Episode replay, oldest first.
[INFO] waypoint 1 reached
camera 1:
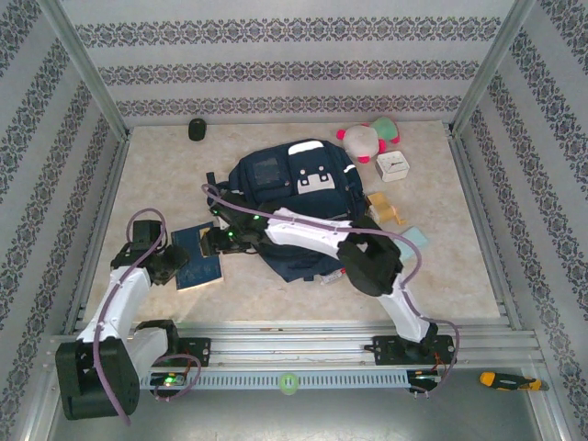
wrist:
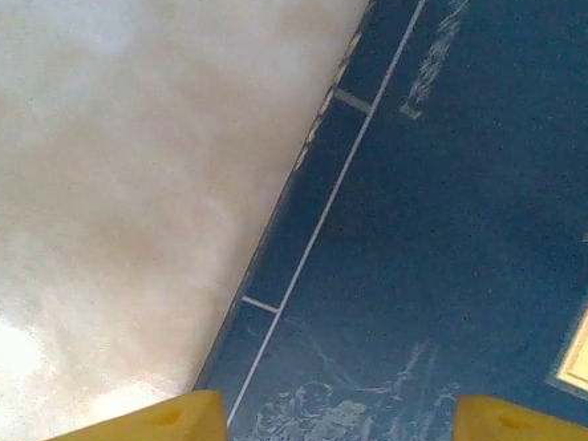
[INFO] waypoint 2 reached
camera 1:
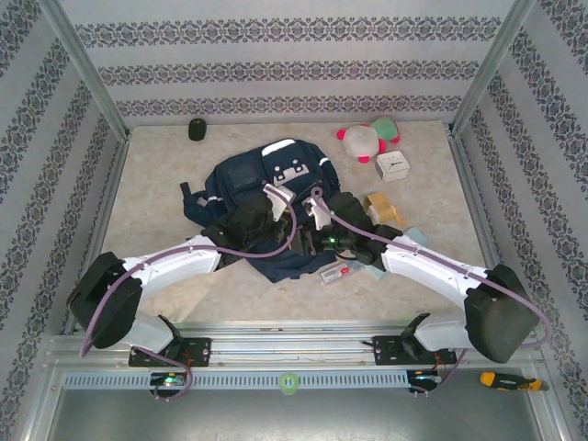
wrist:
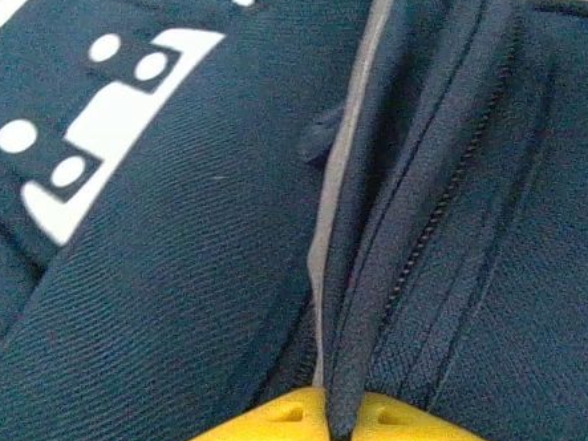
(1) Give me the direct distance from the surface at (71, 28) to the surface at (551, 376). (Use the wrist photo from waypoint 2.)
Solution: They're about 27.6 centimeters apart.
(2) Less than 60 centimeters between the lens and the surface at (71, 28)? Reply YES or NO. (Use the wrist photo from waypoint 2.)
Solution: YES
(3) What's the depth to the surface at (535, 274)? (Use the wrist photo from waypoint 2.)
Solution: The depth is 10.4 centimeters.
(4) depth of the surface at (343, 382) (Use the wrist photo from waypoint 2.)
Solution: Approximately 7.9 centimeters.
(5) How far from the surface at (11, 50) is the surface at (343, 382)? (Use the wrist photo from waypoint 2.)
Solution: Approximately 27.3 centimeters.
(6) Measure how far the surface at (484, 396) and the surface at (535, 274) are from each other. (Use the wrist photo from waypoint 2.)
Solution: Around 2.8 centimeters.
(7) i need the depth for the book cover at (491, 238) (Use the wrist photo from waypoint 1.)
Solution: Roughly 12.7 centimeters.
